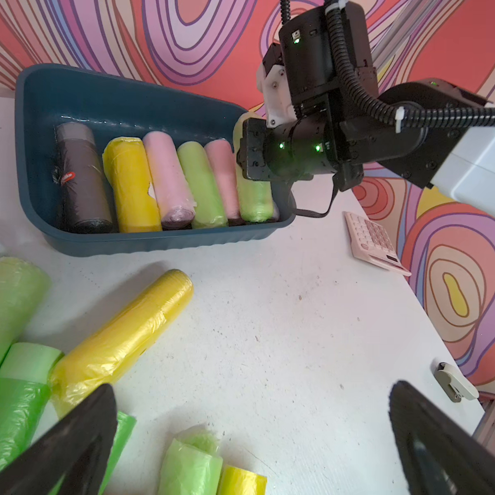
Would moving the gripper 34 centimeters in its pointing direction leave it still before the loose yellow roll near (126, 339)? no
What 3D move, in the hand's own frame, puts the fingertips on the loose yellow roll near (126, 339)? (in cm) left 11.9, then down 11.0, then forward 13.7
